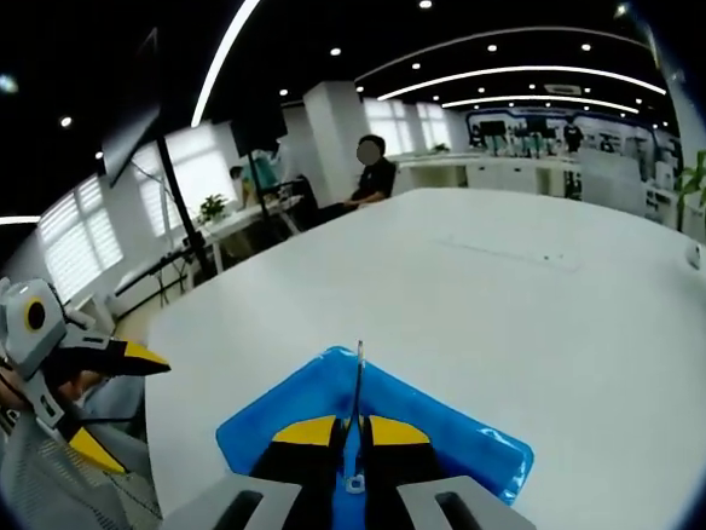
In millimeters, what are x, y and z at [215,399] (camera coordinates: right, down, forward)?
(-155, 147, 227)

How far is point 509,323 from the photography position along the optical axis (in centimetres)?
24.0

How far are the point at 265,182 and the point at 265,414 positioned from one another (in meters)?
1.785

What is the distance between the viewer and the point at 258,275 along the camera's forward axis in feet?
1.829

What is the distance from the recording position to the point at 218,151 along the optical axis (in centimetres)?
347.6

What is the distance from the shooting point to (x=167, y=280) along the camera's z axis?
3147 millimetres

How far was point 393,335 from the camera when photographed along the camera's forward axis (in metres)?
0.274

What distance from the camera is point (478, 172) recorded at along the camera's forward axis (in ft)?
7.337

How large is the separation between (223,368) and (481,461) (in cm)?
30.0

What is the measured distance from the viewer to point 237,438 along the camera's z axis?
0.440 ft

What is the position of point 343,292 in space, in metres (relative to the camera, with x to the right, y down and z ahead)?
(-0.014, 0.042, 0.389)

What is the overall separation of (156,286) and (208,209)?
177.4 cm

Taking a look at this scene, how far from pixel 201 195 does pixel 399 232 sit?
12.900 feet

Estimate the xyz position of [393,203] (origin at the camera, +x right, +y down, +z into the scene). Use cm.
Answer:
(14.8, -22.6, 91.7)

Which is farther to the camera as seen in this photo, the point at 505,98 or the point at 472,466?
the point at 505,98

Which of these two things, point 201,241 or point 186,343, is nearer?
point 186,343

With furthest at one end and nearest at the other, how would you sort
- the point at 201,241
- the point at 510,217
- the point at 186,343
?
the point at 201,241
the point at 510,217
the point at 186,343

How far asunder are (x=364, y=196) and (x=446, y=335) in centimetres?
190.4

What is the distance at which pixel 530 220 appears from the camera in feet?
1.653

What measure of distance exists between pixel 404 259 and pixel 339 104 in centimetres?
378.1

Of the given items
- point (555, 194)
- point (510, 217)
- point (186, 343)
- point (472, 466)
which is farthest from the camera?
point (555, 194)

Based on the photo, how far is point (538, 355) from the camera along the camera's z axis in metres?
0.188

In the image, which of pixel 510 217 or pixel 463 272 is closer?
pixel 463 272
